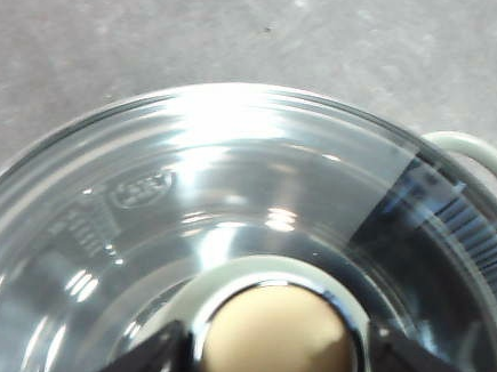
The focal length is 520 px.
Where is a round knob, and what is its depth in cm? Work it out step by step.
Location: (279, 355)
Endpoints: (200, 364), (355, 364)
Apparent span = 355 − 200 = 155 px
Real span ≈ 3.6 cm
Distance from the camera = focal length × real span / apparent span = 520 × 3.6 / 155 = 12.1 cm
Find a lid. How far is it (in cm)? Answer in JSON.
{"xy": [169, 185], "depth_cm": 20.4}
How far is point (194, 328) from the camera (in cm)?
12.4
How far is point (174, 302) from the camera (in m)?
0.14
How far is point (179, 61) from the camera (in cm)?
39.2
